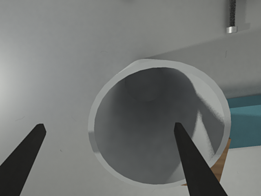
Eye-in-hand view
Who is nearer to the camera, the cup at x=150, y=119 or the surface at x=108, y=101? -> The surface at x=108, y=101
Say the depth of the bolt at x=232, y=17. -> 0.168 metres
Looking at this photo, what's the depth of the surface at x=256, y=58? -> 0.186 metres
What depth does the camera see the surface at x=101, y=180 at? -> 0.235 metres
